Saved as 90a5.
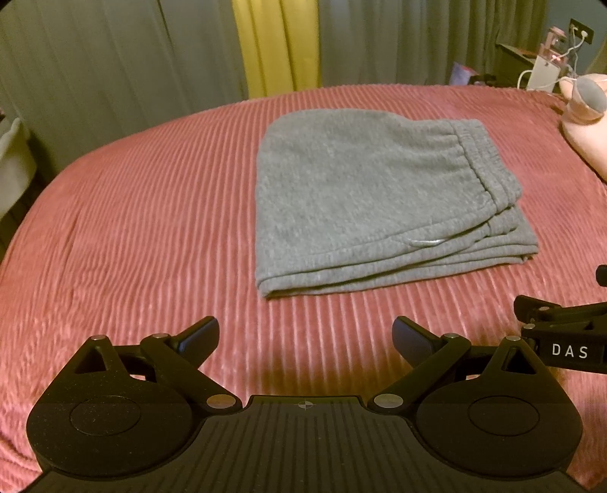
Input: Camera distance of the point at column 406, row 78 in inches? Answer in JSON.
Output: {"result_in": 40.6}
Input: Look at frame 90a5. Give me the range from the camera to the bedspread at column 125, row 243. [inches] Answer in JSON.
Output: {"result_in": 13.1}
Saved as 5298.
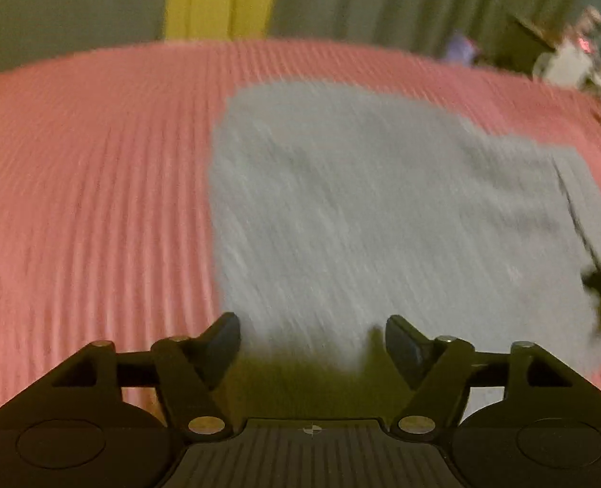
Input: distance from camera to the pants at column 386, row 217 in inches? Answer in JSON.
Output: {"result_in": 8.6}
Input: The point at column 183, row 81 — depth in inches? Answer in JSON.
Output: {"result_in": 13.4}
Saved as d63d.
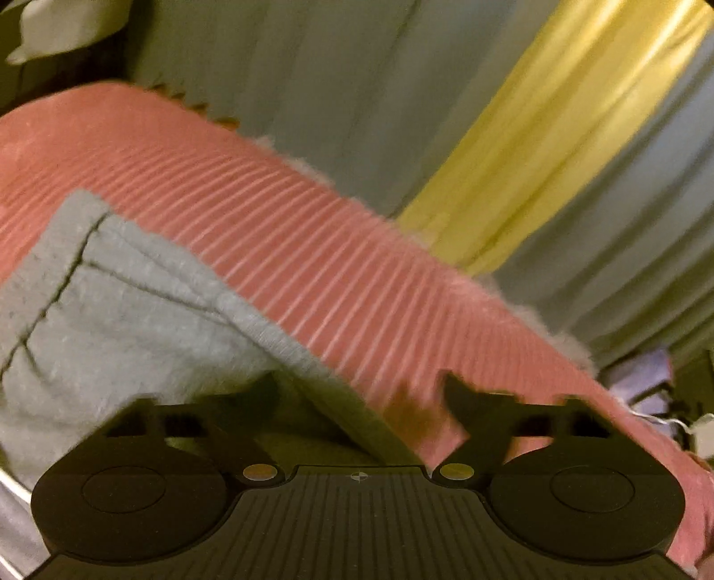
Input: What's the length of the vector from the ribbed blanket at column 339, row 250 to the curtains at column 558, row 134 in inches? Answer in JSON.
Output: {"result_in": 29.6}
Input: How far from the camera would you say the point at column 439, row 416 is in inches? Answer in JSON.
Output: {"result_in": 8.3}
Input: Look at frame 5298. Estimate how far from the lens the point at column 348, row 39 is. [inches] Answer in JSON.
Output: {"result_in": 42.7}
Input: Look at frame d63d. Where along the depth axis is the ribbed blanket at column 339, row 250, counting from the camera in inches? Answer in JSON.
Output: {"result_in": 10.1}
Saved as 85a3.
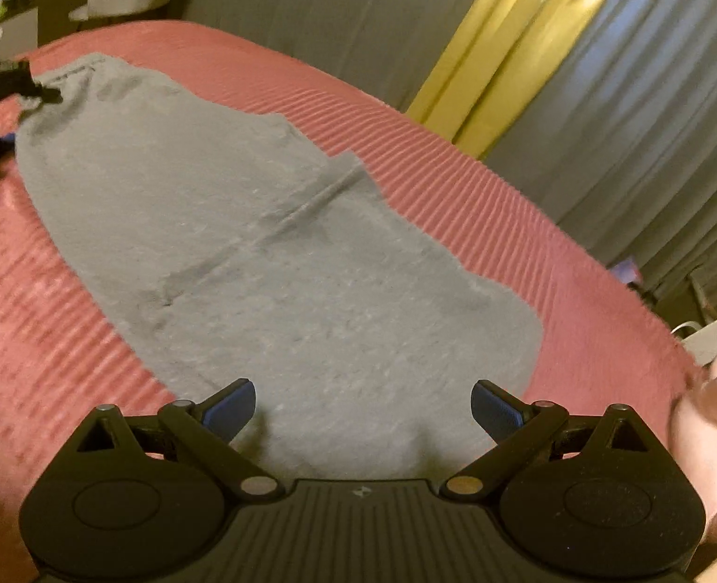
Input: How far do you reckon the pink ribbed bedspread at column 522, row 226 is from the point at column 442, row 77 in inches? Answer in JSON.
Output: {"result_in": 32.2}
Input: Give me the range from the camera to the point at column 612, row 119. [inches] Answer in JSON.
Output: {"result_in": 32.7}
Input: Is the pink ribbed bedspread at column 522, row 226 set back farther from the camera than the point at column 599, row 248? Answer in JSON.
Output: {"result": false}
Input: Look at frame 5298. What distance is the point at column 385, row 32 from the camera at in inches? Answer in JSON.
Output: {"result_in": 43.0}
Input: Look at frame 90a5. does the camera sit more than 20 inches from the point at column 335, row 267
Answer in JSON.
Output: {"result": false}
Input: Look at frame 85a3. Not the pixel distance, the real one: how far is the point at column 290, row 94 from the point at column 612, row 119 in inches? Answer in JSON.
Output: {"result_in": 42.3}
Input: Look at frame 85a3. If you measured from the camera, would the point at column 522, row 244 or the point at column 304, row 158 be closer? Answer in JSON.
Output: {"result": "point at column 304, row 158"}
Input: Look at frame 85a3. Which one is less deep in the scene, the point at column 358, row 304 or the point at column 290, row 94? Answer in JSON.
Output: {"result": "point at column 358, row 304"}
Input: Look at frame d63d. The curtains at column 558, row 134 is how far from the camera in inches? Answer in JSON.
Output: {"result_in": 25.8}
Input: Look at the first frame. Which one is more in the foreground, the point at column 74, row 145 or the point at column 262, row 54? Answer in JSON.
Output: {"result": "point at column 262, row 54"}
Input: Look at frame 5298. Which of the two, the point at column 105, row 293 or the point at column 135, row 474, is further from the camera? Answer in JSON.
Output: {"result": "point at column 105, row 293"}
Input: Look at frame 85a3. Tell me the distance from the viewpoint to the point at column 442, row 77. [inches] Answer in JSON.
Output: {"result_in": 39.3}
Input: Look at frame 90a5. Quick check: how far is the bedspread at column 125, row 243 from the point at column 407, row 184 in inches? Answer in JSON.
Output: {"result_in": 14.7}
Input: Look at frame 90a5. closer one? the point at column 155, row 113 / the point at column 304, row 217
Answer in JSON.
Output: {"result": "point at column 304, row 217"}
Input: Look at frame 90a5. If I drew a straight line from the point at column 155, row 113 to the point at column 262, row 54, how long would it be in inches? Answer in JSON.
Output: {"result_in": 24.1}
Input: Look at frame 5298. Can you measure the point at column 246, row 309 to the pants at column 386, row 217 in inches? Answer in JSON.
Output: {"result_in": 4.1}
